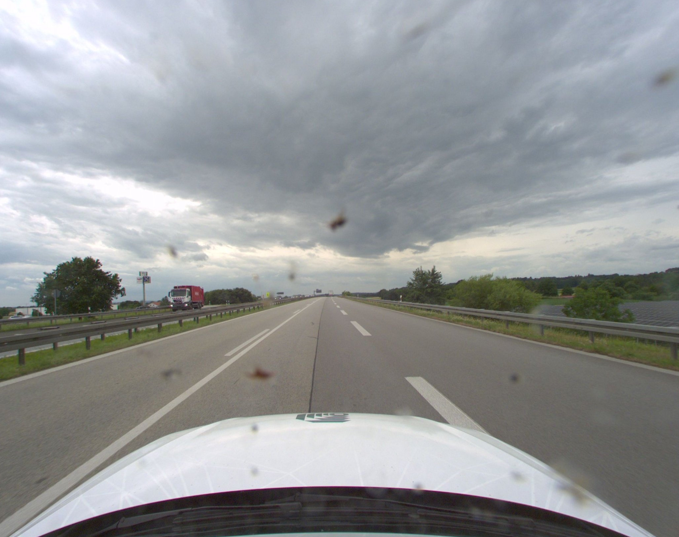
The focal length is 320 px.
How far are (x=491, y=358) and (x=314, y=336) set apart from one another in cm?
567

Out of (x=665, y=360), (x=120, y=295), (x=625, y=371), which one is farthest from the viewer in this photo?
(x=120, y=295)

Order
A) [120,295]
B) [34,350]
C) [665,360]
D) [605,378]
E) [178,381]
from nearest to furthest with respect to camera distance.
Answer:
[178,381], [605,378], [665,360], [34,350], [120,295]

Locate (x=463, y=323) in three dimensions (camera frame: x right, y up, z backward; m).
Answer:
(5.64, -2.50, -15.03)

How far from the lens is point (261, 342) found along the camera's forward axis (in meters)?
9.53

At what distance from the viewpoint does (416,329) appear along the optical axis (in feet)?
43.4

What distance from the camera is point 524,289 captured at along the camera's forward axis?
76.1ft

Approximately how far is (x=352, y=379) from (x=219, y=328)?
9.65 metres

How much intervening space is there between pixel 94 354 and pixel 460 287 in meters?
24.3

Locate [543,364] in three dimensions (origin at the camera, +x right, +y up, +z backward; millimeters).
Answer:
(4102, -1923, -6676)

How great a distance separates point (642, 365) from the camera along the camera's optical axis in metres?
6.54

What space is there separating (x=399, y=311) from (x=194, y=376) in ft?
69.8

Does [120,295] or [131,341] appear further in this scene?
[120,295]

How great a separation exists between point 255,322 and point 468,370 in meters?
12.4

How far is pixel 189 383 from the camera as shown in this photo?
5.18m

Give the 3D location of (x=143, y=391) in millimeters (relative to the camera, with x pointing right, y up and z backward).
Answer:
(-3020, -1865, -4613)

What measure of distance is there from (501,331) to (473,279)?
1415 centimetres

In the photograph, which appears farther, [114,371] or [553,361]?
[553,361]

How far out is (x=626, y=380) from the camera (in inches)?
217

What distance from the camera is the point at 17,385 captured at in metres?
4.92

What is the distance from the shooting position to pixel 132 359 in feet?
22.9

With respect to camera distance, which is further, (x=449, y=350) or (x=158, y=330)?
(x=158, y=330)

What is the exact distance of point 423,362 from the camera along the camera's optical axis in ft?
22.4
